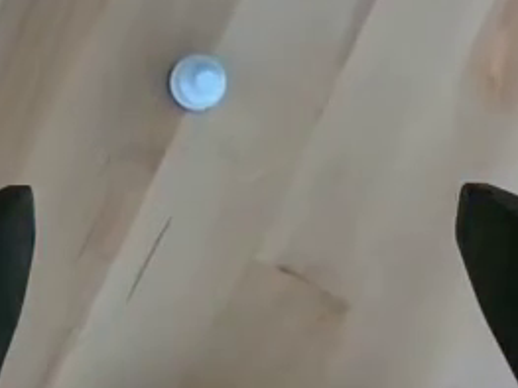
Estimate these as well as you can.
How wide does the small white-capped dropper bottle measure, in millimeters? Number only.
19
